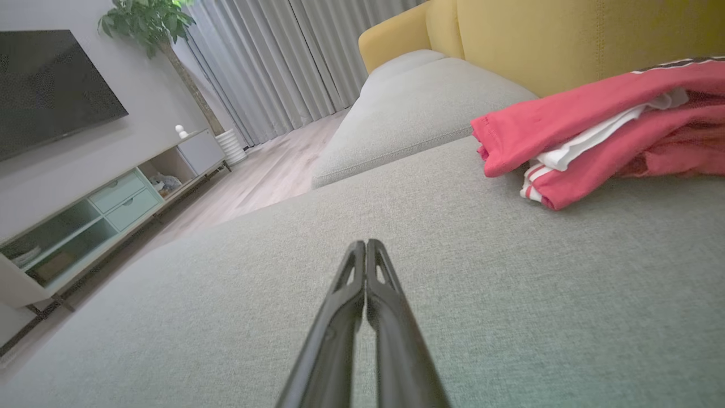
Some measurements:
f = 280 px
The point at (91,45) lies at roughly 7.3 ft from the camera.
Relative to the camera, the low cabinet @ (101,216) sits at a depth of 5.7 ft.
In the real scene, the point at (184,249) and the low cabinet @ (101,216) are separated by 6.2 ft, point to point.
The image puts the point at (201,16) at a depth of 10.3 ft.
The point at (179,111) and the point at (201,16) sit about 4.0 ft from each other.
Relative to the camera, the point at (446,130) sits at a depth of 1.9 ft.
Of the point at (184,249) and the point at (179,111), the one farther from the camera is the point at (179,111).
